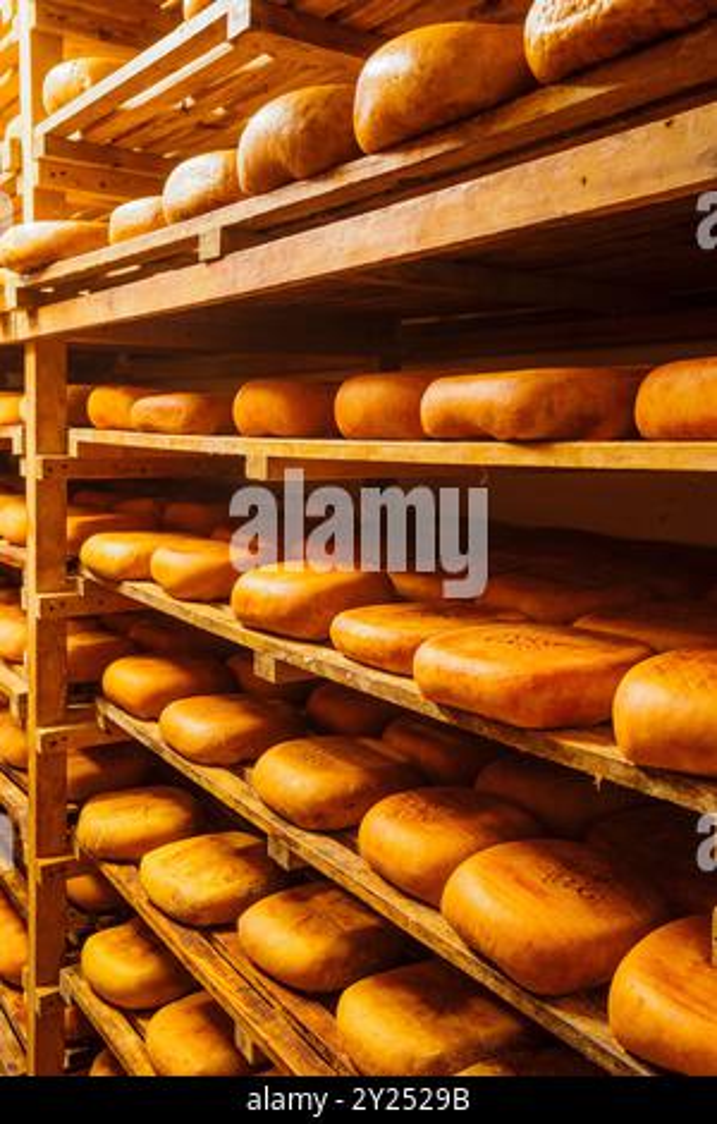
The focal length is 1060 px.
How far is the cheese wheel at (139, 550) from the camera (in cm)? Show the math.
Edge pixels: (80, 549), (200, 544)
Real size ≈ 30.4 cm
Size in the image = √((200 − 80)² + (549 − 544)²) = 120 px
Distance = focal length × real size / size in the image = 1060 × 30.4 / 120 = 268.5 cm
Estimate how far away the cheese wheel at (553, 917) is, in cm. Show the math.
Edge pixels: (461, 863), (613, 975)
Real size ≈ 26.2 cm
Size in the image = √((613 − 461)² + (975 − 863)²) = 189 px
Distance = focal length × real size / size in the image = 1060 × 26.2 / 189 = 146.9 cm
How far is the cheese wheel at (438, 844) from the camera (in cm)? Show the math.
Edge pixels: (388, 884), (500, 800)
Real size ≈ 23.4 cm
Size in the image = √((500 − 388)² + (884 − 800)²) = 140 px
Distance = focal length × real size / size in the image = 1060 × 23.4 / 140 = 177.2 cm
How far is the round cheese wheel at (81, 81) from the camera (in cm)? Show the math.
Edge pixels: (44, 111), (118, 59)
Real size ≈ 22.2 cm
Size in the image = √((118 − 44)² + (111 − 59)²) = 90 px
Distance = focal length × real size / size in the image = 1060 × 22.2 / 90 = 261.5 cm
